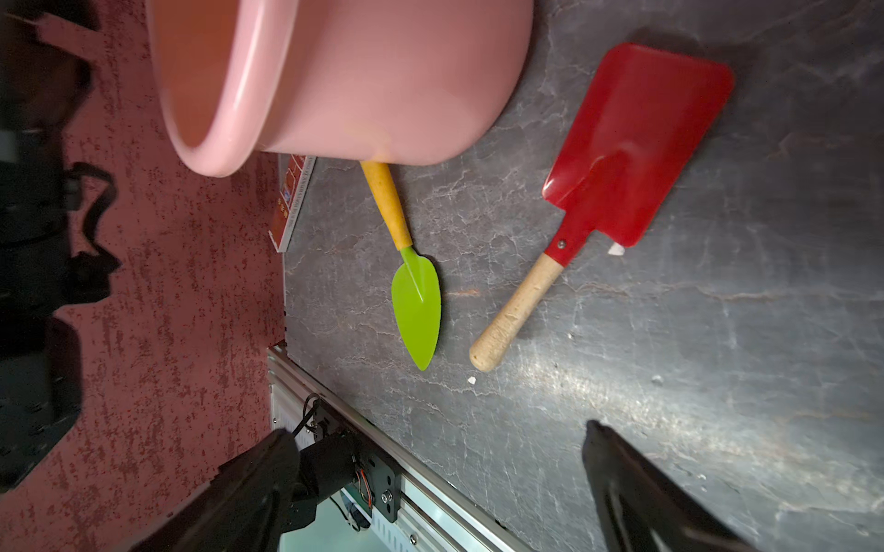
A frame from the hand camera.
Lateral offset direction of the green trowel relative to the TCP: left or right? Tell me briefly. The green trowel? left.
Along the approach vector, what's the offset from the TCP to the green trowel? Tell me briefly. Something like 21.3 cm.
